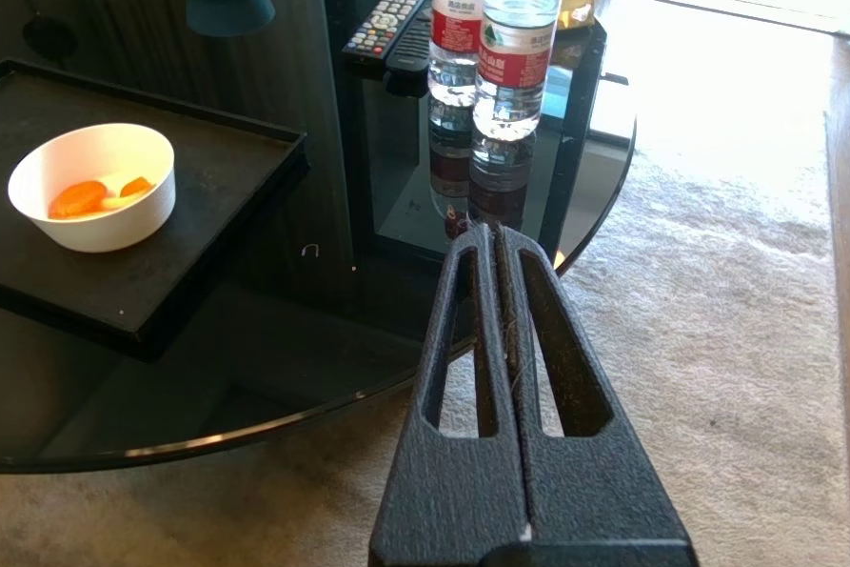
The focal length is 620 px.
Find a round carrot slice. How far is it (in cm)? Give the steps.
Position in the image: (77, 200)
Edges: (50, 206), (106, 192)
Span in the image = √((106 − 50)² + (206 − 192)²) = 58 px
Physical span ≈ 4.7 cm
Distance from the camera = focal length × physical span / span in the image = 620 × 4.7 / 58 = 50.2 cm
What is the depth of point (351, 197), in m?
0.541
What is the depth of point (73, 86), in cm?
63.1
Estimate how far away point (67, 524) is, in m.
0.766
